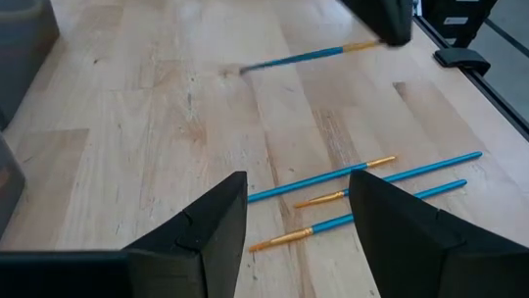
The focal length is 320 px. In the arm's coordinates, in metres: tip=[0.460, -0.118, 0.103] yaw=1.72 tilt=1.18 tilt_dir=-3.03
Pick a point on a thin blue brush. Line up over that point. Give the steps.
Thin blue brush: pixel (309, 56)
Spot straight below the gripper: (270, 292)
Error right in the image ≈ 0.043 m
Error up in the image ≈ 0.238 m
Image right, in the arm's axes = (cos(yaw), sin(yaw)) = (cos(1.72), sin(1.72)) = (-0.149, 0.989)
Image up, in the arm's axes = (-sin(yaw), cos(yaw)) = (-0.989, -0.149)
Move = error right × image right + error up × image up = 0.043 × (-0.149, 0.989) + 0.238 × (-0.989, -0.149) = (-0.242, 0.007) m
Target = tip + move = (0.460, -0.118) + (-0.242, 0.007) = (0.218, -0.111) m
Distance to move = √((-0.242)² + 0.007²) = 0.242 m
Already lined up (within 0.02 m)? 0.242 ≥ 0.02, so no
